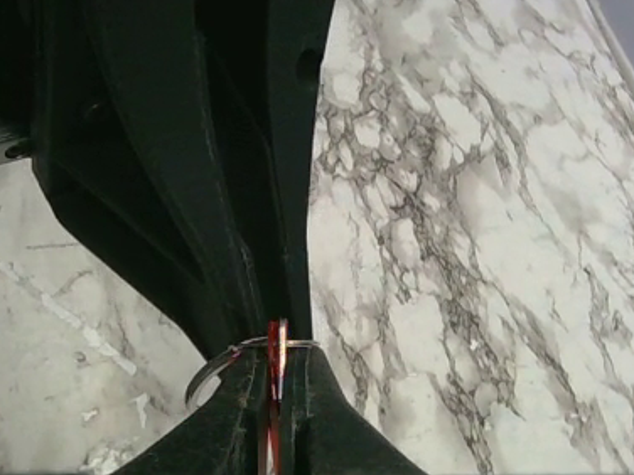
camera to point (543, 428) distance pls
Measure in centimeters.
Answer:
43.1 cm
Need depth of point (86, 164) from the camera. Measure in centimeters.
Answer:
16.2 cm
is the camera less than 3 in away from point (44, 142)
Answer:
no
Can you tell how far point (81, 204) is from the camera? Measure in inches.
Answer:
7.0 in
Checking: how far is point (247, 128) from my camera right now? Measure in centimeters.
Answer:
15.1 cm
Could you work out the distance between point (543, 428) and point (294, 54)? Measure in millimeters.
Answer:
364 mm
